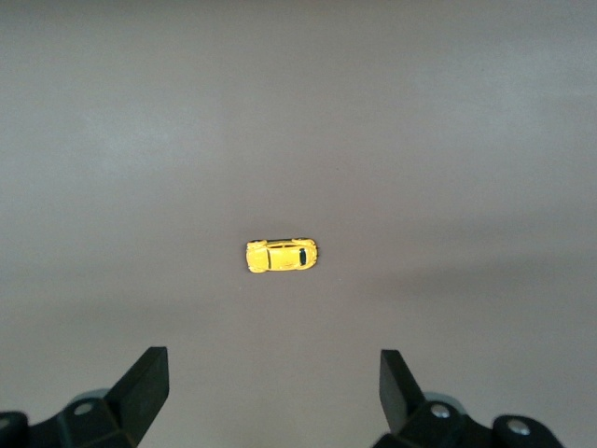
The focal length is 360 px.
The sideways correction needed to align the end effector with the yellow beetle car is 0.6 centimetres to the right.
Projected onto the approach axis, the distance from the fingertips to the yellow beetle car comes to 35.7 centimetres.
